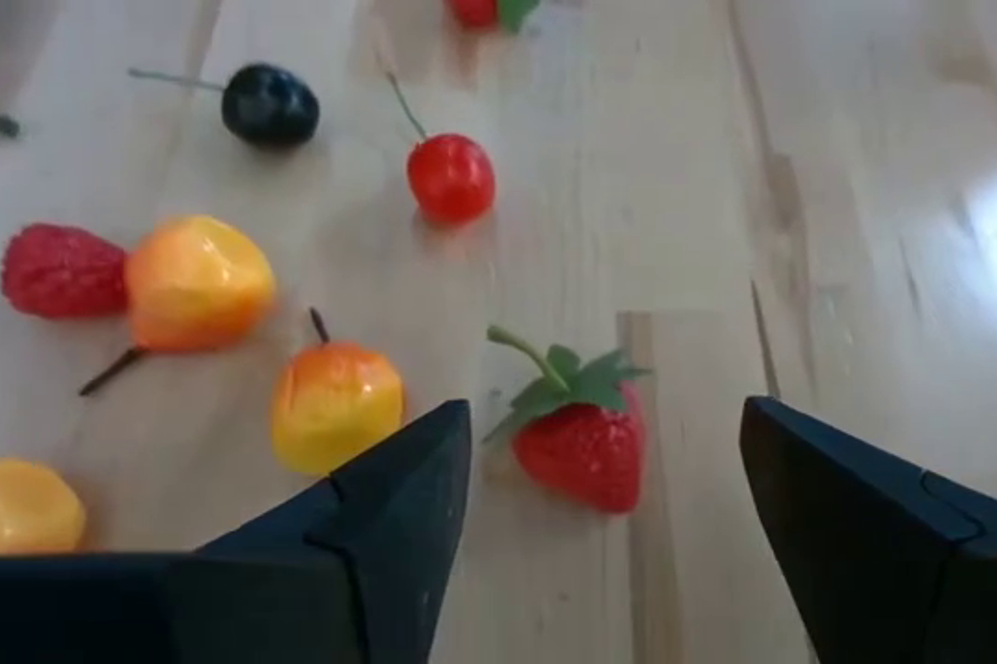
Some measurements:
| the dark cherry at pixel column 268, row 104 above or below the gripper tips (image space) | above |
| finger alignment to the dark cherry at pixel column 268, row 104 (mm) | 93 to the left / 56 up |
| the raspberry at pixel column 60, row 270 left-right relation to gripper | left |
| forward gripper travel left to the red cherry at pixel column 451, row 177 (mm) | 72 |
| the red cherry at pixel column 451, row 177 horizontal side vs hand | left |
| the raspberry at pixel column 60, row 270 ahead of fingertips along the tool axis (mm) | 39 |
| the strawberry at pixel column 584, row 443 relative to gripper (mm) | 6 to the left / 14 down / 18 forward |
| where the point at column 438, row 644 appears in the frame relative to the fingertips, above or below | below |
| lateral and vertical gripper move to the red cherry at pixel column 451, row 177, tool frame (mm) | 41 to the left / 36 up |
